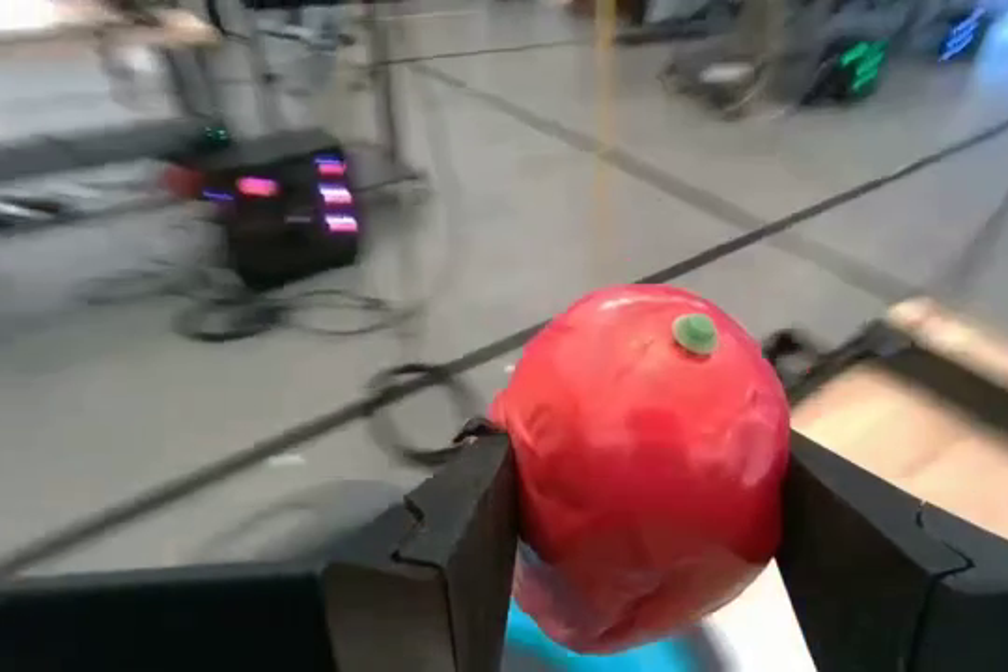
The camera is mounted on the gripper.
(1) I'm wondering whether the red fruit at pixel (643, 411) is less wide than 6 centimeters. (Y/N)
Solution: Y
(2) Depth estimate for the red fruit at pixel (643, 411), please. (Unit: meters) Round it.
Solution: 0.09 meters.
